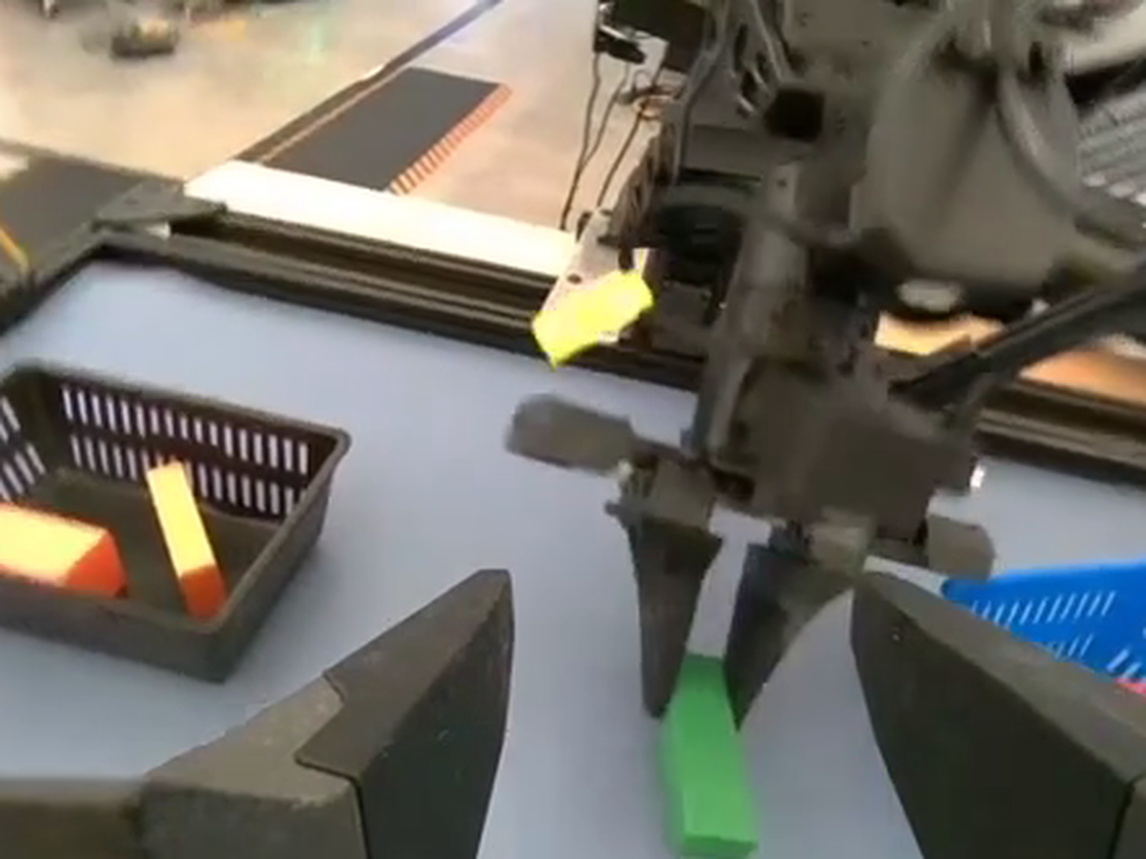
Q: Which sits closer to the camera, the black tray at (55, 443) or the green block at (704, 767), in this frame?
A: the green block
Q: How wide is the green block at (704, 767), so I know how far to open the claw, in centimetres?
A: 2.7 cm
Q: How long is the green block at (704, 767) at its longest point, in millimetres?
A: 72 mm
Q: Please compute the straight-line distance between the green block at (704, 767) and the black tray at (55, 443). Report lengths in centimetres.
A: 31.9 cm
